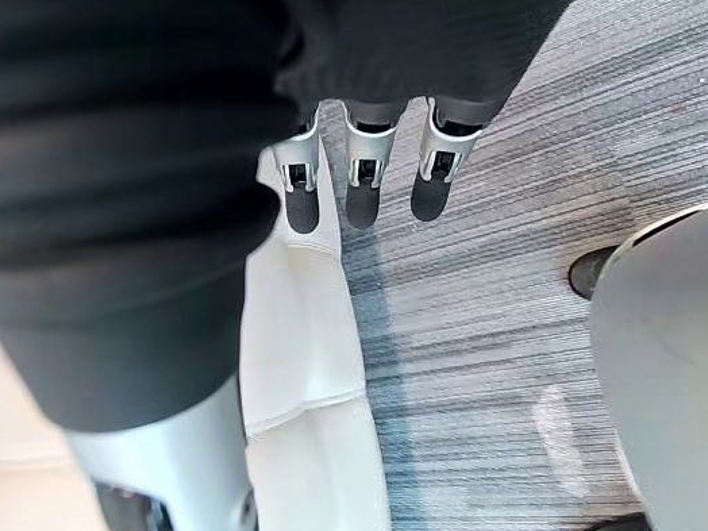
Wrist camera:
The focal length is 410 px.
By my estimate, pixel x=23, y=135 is 0.040 m from the camera.
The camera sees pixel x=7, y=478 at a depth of 0.323 m.
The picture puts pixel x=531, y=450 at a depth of 0.535 m.
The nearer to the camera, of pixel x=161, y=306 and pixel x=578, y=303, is pixel x=161, y=306.
